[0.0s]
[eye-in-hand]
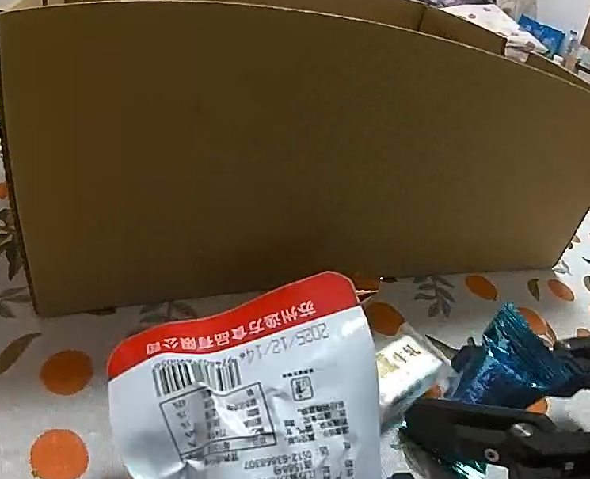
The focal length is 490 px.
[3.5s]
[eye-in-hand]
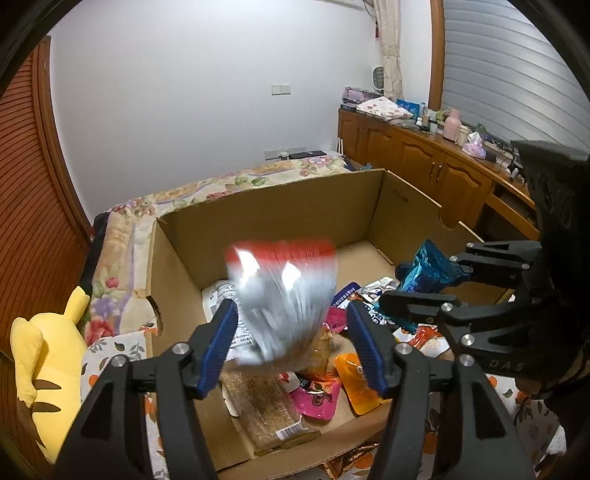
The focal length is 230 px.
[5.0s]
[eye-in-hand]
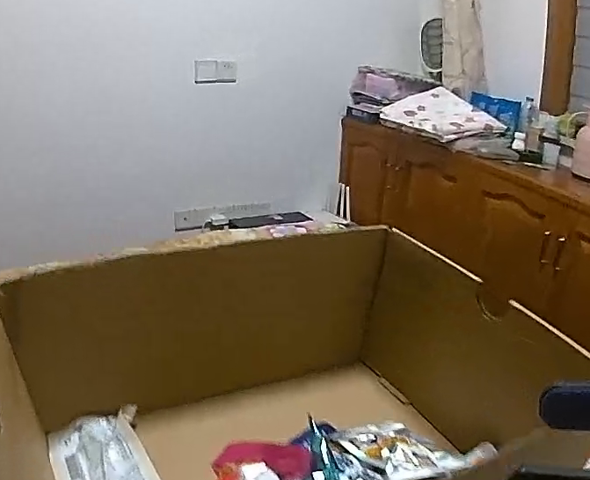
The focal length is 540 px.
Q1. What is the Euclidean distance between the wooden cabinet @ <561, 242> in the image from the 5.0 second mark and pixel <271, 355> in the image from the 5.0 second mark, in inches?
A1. Around 51.3in.

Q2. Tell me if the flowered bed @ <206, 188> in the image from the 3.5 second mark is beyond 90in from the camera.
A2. Nope.

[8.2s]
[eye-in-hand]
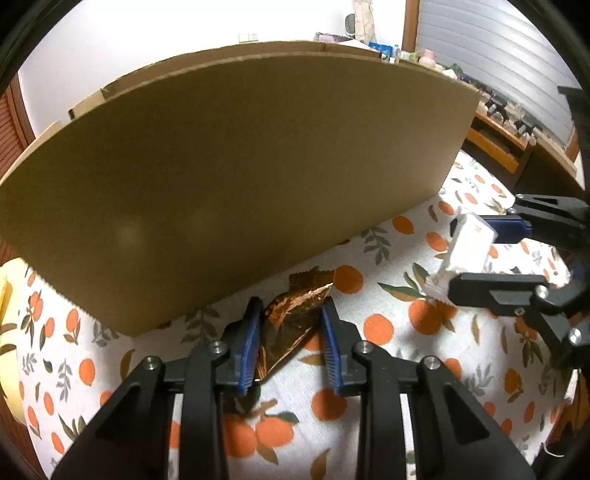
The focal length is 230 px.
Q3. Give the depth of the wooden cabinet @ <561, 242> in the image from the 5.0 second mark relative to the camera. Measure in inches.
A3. Around 56.8in.

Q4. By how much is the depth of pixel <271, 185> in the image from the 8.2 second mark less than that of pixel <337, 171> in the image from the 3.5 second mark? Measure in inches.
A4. 45.0in.

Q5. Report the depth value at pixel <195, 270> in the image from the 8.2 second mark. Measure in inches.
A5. Around 3.9in.

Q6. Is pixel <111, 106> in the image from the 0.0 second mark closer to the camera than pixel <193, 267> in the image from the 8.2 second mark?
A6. Nope.

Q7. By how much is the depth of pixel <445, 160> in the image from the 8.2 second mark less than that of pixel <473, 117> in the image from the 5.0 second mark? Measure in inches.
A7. 68.7in.

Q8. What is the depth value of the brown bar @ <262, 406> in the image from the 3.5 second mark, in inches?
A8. Around 6.0in.

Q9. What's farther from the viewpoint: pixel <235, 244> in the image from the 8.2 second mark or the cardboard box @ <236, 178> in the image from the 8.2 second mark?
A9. Pixel <235, 244> in the image from the 8.2 second mark.

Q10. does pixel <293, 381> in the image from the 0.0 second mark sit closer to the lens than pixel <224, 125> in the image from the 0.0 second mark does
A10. Yep.

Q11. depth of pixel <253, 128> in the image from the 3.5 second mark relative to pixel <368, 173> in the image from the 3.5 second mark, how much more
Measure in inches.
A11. Around 56.9in.

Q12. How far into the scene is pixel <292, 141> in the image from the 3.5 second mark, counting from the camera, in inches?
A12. Around 77.1in.

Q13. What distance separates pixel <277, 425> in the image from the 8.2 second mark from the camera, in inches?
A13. Around 3.5in.

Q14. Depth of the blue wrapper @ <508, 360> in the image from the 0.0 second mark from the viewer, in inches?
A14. Around 6.5in.

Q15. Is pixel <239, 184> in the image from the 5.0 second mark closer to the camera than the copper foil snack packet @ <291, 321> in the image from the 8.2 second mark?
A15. Nope.

